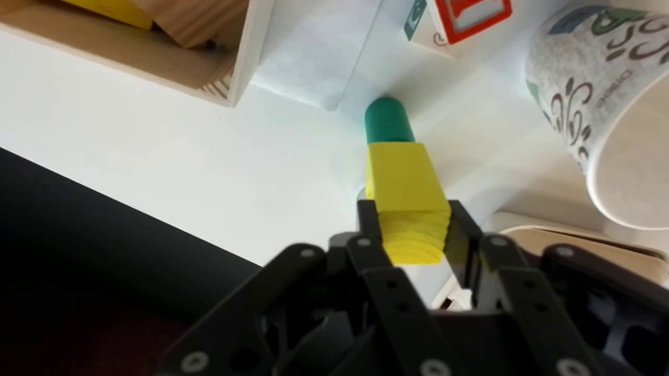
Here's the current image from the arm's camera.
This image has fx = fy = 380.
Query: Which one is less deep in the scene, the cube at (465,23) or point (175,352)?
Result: Point (175,352)
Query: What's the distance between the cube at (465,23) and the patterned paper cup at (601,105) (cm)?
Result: 6.6 cm
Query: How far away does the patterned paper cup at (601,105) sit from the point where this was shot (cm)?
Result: 15.5 cm
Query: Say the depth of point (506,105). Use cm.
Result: 26.0 cm
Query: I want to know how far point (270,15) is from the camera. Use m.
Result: 0.227 m
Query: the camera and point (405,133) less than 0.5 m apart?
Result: Yes
